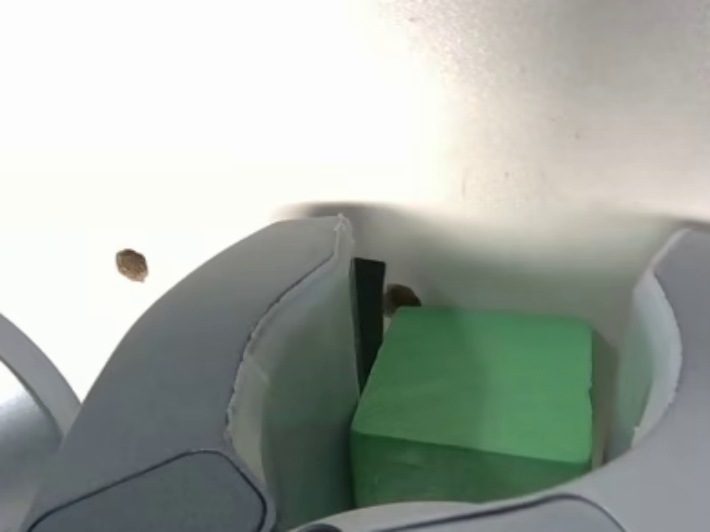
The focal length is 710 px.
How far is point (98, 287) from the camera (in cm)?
17.4
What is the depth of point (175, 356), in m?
0.088
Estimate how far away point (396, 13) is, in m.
0.121
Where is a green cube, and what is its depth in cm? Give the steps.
Position in the image: (476, 402)
Edge pixels: (358, 406), (591, 406)
Size in pixels = 591 - 358 = 233 px
Real size ≈ 3.8 cm
Distance = focal length * real size / size in pixels = 710 * 3.8 / 233 = 11.6 cm
